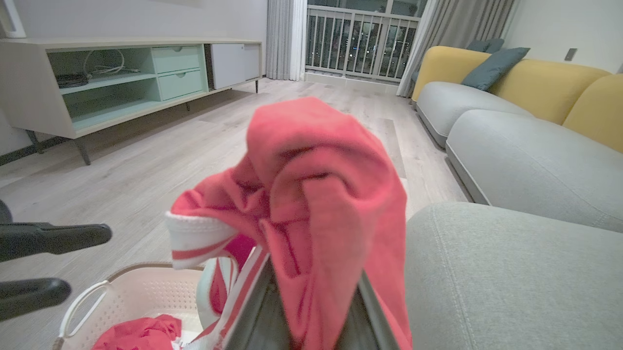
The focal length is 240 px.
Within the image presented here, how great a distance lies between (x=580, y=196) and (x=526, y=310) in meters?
0.59

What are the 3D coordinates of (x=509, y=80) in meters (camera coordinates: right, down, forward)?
(1.762, -0.843, 2.103)

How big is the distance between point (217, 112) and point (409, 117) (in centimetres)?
194.6

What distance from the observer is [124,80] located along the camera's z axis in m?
1.22

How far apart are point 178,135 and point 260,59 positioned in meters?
1.55

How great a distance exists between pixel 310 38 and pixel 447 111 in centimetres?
312.8

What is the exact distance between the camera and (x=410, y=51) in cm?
390.6

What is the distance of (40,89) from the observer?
0.91m

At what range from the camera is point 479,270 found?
1.099ft

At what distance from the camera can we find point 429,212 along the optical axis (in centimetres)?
49.8

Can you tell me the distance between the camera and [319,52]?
4.11 metres

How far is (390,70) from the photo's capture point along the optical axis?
4.10 metres

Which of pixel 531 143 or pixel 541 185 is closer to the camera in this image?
pixel 541 185

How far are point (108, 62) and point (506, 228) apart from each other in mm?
1918

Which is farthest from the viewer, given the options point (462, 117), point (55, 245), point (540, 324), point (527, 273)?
point (462, 117)

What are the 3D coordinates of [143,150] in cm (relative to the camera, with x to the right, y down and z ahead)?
(-92.6, -13.7, 133.1)

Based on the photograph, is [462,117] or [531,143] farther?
[462,117]

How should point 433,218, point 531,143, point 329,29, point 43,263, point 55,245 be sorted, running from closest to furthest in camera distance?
point 55,245 → point 433,218 → point 43,263 → point 531,143 → point 329,29

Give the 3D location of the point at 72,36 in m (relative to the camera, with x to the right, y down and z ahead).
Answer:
(-1.236, -0.724, 1.194)

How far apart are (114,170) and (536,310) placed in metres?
1.47

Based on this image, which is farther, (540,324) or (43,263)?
(43,263)

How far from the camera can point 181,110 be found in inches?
79.42

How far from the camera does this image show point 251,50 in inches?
95.42
